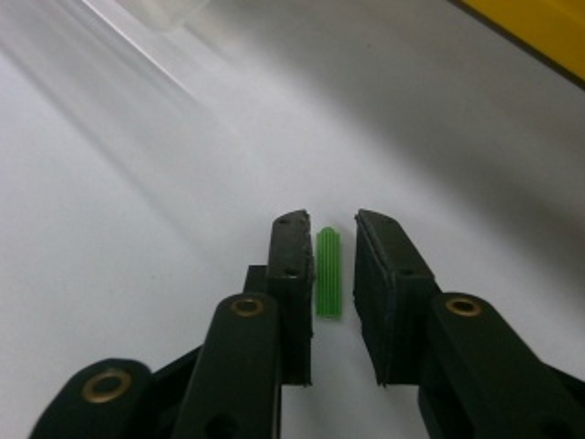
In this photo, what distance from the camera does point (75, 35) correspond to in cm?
14.6

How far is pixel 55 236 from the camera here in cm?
12.3

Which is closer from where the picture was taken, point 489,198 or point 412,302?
point 412,302

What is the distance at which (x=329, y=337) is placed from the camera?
10.9cm

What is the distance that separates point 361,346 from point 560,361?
0.052 metres

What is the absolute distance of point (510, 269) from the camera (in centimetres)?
11.1

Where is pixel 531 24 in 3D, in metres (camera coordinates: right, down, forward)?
(0.072, -0.059, 0.117)

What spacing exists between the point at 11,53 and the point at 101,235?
0.082 metres

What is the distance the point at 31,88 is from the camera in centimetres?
14.0

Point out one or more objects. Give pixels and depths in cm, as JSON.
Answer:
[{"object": "small green ribbed plug", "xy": [331, 273], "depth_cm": 10.8}]

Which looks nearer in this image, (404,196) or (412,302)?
(412,302)

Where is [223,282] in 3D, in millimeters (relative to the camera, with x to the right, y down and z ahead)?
(-20, 18, 116)

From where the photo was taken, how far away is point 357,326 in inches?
4.31

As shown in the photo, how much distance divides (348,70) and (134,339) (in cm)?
10.8

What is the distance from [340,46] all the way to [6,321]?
5.36 inches

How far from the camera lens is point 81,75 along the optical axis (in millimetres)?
141

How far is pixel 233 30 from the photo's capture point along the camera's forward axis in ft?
0.468
